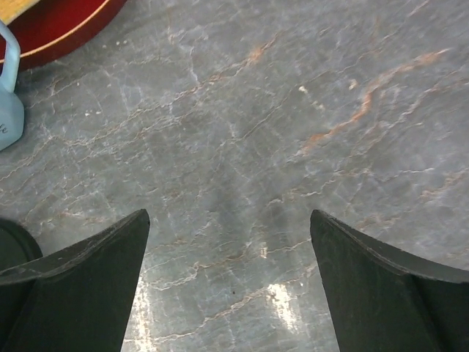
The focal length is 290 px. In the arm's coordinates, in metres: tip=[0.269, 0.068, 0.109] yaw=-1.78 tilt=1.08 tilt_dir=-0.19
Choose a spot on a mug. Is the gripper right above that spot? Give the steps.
Mug: at (12, 110)
Going straight down, the gripper lands at: (235, 225)
Gap right in the image: about -0.186 m
Gap up in the image: about 0.094 m
Image right, in the arm's axes = (cos(yaw), sin(yaw)) = (cos(-1.78), sin(-1.78)) = (-0.208, -0.978)
Image up, in the arm's axes = (-sin(yaw), cos(yaw)) = (0.978, -0.208)
Move = gap right * image right + gap up * image up = -0.186 * (-0.208, -0.978) + 0.094 * (0.978, -0.208) = (0.131, 0.162) m
Goal = tip + move = (0.269, 0.068) + (0.131, 0.162) = (0.400, 0.230) m
Length of the move = sqrt(0.131^2 + 0.162^2) = 0.208 m
Lined up (within 0.02 m)? 0.208 >= 0.02, so no
